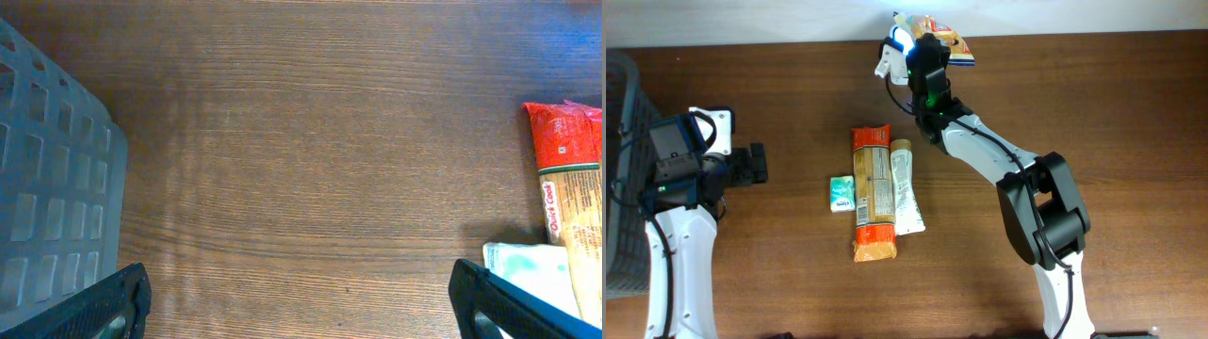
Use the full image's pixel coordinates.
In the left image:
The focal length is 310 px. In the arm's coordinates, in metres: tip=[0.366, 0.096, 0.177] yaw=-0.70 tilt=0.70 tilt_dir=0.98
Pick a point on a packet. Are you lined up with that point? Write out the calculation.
Packet: pixel (527, 268)
Spot straight below the gripper: (319, 256)
Offset right in the picture ~ 0.163 m
Offset up in the picture ~ -0.008 m
Picture right, in the arm's axes = (cos(yaw), sin(yaw)) = (cos(-0.70), sin(-0.70)) = (0.765, -0.644)
Picture up, in the arm's axes = (-sin(yaw), cos(yaw)) = (0.644, 0.765)
Move = offset right * picture right + offset up * picture up = 0.163 * (0.765, -0.644) + (-0.008) * (0.644, 0.765) = (0.120, -0.111) m
New position = tip + move = (0.366, 0.096) + (0.120, -0.111) = (0.486, -0.015) m
Distance to move = sqrt(0.120**2 + (-0.111)**2) = 0.163 m
Lined up (within 0.02 m)? 0.163 >= 0.02, so no
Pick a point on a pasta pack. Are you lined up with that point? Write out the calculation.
Pasta pack: pixel (569, 160)
Spot straight below the gripper: (319, 256)
Offset right in the picture ~ 0.213 m
Offset up in the picture ~ 0.080 m
Picture right, in the arm's axes = (cos(yaw), sin(yaw)) = (cos(-0.70), sin(-0.70)) = (0.765, -0.644)
Picture up, in the arm's axes = (-sin(yaw), cos(yaw)) = (0.644, 0.765)
Move = offset right * picture right + offset up * picture up = 0.213 * (0.765, -0.644) + 0.080 * (0.644, 0.765) = (0.214, -0.076) m
New position = tip + move = (0.366, 0.096) + (0.214, -0.076) = (0.580, 0.020) m
Distance to move = sqrt(0.214**2 + (-0.076)**2) = 0.227 m
Lined up (within 0.02 m)? 0.227 >= 0.02, so no
